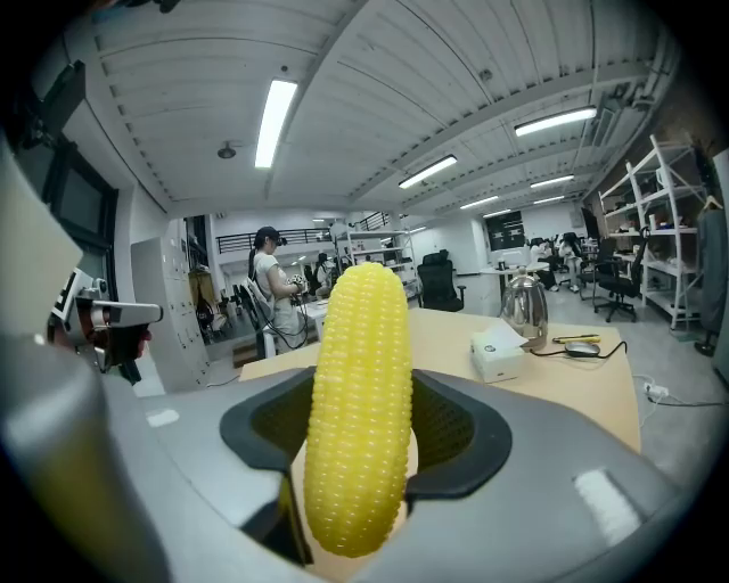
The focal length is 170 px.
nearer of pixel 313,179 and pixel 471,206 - pixel 313,179
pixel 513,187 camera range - 3.54 m
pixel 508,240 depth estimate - 4.26 m
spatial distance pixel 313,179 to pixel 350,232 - 1.24 m
